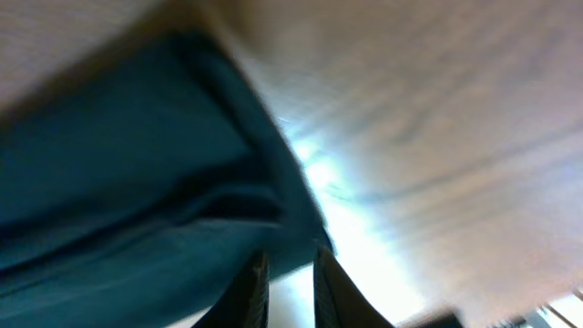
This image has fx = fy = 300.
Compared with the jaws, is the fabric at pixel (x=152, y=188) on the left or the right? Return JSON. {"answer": "left"}
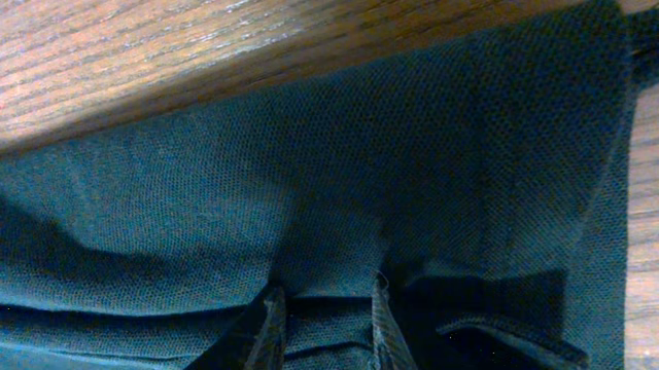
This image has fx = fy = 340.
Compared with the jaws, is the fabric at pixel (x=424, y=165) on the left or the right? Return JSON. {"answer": "right"}
